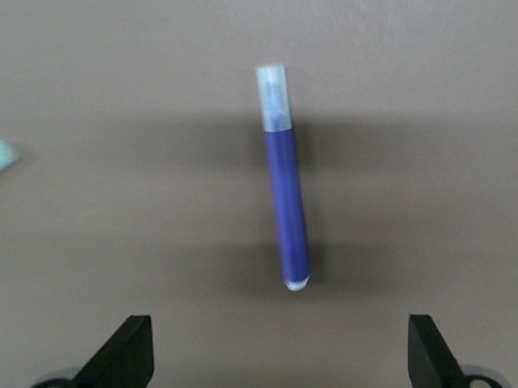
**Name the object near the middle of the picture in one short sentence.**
It is a pen or marker.

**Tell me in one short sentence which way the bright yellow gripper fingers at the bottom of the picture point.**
The gripper fingers are black, not yellow, and they point up into the picture from the bottom edge.

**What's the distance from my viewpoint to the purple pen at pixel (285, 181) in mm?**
245 millimetres

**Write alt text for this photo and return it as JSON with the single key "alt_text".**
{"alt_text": "A blue-purple pen with a translucent cap on a plain grey surface, with the tips of two dark gripper fingers at the bottom edge."}

